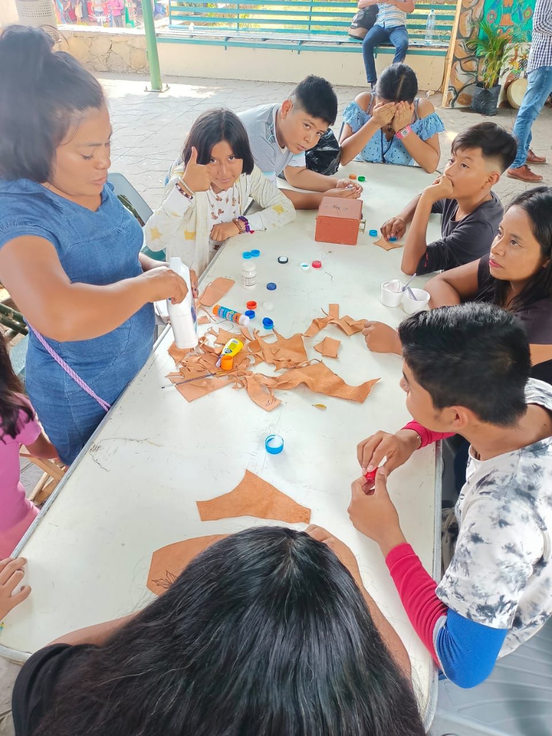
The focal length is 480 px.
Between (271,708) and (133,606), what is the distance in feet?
1.61

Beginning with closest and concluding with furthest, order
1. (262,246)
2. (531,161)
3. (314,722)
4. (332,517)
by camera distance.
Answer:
(314,722) → (332,517) → (262,246) → (531,161)

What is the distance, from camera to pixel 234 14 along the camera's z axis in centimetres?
721

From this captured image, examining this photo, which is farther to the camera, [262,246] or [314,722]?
[262,246]

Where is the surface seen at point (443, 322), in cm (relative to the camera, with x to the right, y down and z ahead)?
(33, -9, 94)

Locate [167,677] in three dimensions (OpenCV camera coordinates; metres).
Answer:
(-0.10, 0.28, 0.43)

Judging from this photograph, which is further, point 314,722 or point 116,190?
point 116,190

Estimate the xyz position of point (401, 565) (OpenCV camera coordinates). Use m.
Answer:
(0.22, 0.35, 0.85)

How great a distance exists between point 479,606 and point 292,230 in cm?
163

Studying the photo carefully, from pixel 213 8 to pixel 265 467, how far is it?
27.7 feet

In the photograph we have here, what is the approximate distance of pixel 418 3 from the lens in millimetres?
6266

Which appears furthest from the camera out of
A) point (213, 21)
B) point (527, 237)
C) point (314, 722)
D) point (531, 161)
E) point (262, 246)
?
point (213, 21)

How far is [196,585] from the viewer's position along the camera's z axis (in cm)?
48

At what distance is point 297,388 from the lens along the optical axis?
4.19ft

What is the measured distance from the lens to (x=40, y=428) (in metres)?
1.37

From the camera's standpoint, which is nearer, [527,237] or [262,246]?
[527,237]

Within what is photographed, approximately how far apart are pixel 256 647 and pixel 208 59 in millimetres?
8577

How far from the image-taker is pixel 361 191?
2.38m

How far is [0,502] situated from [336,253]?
1404 millimetres

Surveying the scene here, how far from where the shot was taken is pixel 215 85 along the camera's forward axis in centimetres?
704

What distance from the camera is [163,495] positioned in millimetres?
993

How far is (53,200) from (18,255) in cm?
19

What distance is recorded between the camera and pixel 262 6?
7.07 meters
